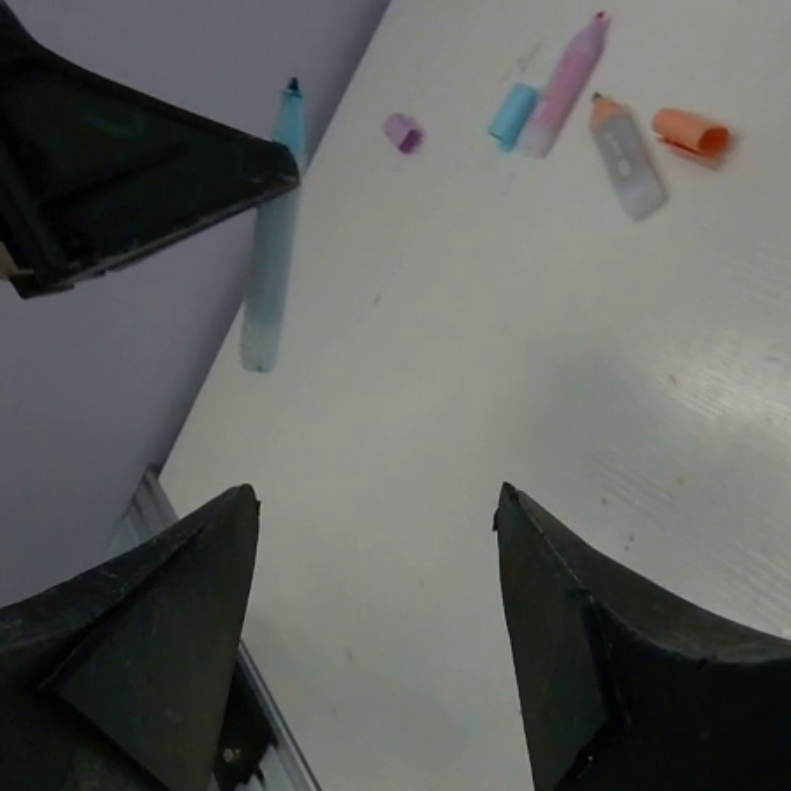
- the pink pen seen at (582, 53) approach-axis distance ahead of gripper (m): 0.41
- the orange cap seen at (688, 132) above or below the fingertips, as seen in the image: above
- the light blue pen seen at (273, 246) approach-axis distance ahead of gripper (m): 0.12
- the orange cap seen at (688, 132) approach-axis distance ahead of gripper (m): 0.28
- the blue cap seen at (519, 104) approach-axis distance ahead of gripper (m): 0.41
